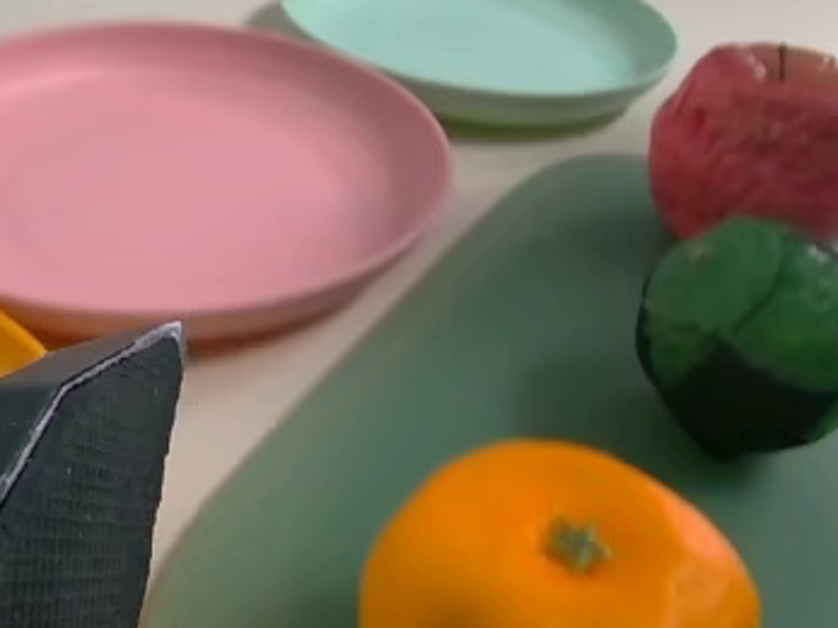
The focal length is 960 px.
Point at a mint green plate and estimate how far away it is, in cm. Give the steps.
Location: (503, 39)
Edge pixels: (283, 6), (667, 65)
Span in pixels = sqrt((667 - 283)^2 + (65 - 6)^2) = 389 px
Actual span ≈ 18.0 cm
Depth = focal length * actual span / span in pixels = 960 * 18.0 / 389 = 44.4 cm
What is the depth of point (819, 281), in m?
0.219
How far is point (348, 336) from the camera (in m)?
0.278
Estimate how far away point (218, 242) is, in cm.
30.5
